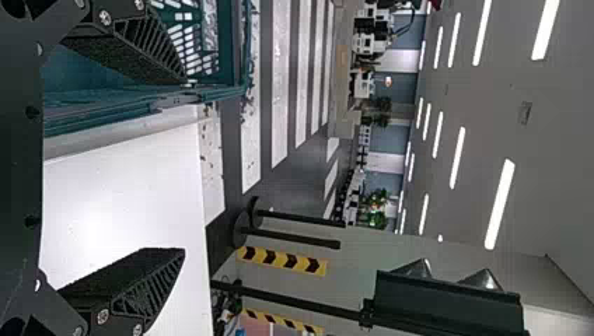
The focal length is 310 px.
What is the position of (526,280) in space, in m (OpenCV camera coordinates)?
(1.797, 0.899, 2.363)

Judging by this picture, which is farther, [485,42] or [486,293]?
[485,42]

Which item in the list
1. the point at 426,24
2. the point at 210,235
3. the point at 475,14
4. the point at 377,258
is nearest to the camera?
the point at 210,235

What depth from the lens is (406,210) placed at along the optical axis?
11.45 meters

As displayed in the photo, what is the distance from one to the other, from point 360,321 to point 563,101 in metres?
2.77

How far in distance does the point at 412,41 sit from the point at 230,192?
12.87 meters

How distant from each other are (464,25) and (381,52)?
3.19 meters

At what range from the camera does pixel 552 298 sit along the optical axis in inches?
85.42

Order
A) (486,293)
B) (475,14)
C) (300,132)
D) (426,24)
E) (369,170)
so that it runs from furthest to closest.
(369,170) > (426,24) > (475,14) > (300,132) > (486,293)

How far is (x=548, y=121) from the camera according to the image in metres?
2.96

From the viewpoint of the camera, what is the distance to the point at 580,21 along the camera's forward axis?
2665 millimetres

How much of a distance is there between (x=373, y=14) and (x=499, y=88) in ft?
16.21

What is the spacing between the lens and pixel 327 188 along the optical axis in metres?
7.28

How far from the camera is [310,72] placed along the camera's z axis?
4.49 metres

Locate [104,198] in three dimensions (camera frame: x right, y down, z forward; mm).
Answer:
(-257, 42, 402)

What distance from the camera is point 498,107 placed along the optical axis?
4.27 m

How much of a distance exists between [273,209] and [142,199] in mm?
3135

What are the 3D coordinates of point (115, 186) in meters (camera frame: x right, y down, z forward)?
(-0.251, 0.028, 0.418)

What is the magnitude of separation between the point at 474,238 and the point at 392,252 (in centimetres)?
255.4

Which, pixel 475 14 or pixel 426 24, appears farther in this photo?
pixel 426 24

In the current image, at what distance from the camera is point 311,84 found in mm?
4653

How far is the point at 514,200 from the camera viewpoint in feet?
11.27

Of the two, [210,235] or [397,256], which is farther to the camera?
[397,256]
